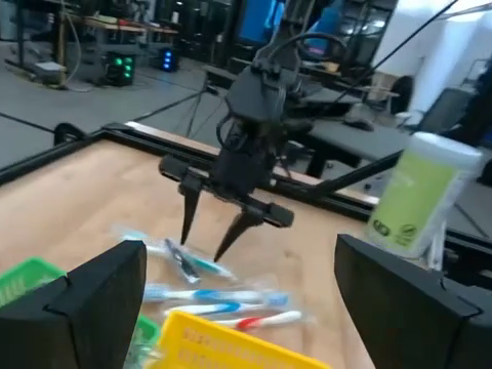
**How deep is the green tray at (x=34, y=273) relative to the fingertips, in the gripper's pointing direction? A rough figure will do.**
0.17 metres

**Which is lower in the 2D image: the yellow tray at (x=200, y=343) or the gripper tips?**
the yellow tray at (x=200, y=343)

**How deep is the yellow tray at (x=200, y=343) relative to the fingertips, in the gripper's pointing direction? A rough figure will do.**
0.14 metres

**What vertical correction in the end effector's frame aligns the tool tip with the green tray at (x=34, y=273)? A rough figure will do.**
down by 0.13 metres

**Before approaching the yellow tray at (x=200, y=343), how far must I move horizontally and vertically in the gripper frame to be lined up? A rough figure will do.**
left by 0.02 metres / down by 0.18 metres

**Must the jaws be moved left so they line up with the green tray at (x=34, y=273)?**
yes

